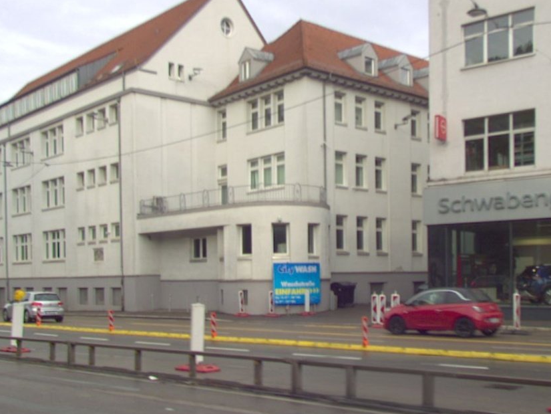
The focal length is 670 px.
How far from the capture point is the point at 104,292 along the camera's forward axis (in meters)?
43.7

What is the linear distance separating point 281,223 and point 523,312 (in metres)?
17.8

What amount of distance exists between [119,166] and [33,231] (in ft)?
44.2

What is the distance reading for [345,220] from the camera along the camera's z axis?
41023mm

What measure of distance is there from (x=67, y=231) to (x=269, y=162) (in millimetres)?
16337

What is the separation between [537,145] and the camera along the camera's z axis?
86.2 ft

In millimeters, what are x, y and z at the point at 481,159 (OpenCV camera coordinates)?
(10074, -2208, 33233)

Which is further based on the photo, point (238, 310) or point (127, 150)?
point (127, 150)

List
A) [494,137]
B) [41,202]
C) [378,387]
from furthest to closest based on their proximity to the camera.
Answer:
[41,202], [494,137], [378,387]

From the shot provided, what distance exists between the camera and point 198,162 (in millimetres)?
44900

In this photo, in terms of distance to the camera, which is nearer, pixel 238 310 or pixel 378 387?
pixel 378 387

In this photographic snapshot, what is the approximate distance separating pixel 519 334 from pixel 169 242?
2627cm

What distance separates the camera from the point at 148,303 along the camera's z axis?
41401 millimetres

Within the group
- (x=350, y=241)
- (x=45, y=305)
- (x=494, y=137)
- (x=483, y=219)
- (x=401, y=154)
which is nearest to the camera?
(x=483, y=219)

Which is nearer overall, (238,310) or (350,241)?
(238,310)

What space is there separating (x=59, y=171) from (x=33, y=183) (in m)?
4.23

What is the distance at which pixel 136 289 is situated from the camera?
41.1 m

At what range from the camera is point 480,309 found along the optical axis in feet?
61.6

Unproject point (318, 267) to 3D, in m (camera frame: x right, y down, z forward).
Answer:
(2.30, 3.15, 35.47)

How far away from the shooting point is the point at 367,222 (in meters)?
42.2

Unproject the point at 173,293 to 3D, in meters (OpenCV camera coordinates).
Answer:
(-6.37, 5.26, 41.21)

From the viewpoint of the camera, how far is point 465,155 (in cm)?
2808

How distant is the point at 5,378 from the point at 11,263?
4694cm
